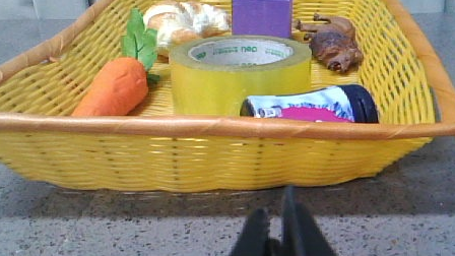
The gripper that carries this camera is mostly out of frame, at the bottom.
Please check if the fingers are aligned to the tape within 0.02 m. Answer: No
Please check if the fingers are aligned to the purple cube within 0.05 m. Answer: Yes
Please check if the fingers are aligned to the yellow basket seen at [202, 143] within 0.03 m. Answer: No
Please check if the fingers are aligned to the brown toy within 0.045 m. Answer: No
